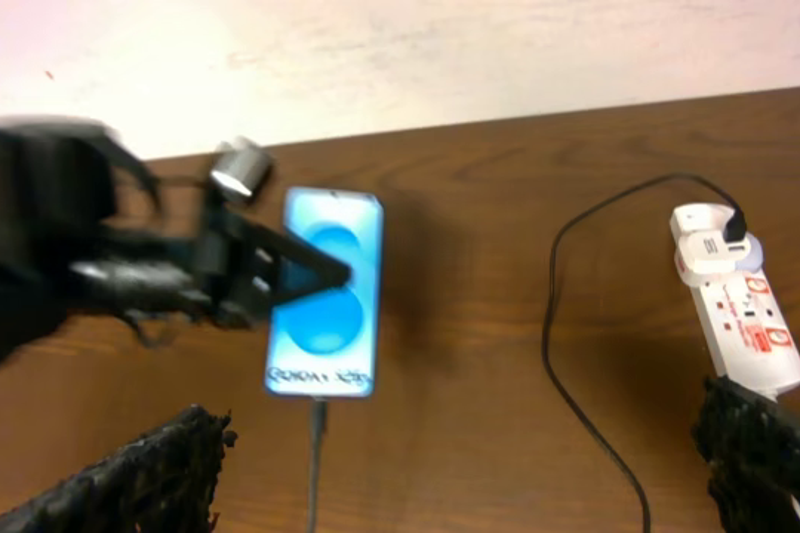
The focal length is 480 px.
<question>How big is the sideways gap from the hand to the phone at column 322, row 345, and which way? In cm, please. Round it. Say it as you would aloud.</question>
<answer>nine centimetres left</answer>
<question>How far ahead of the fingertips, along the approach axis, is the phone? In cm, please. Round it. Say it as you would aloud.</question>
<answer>twenty-one centimetres</answer>
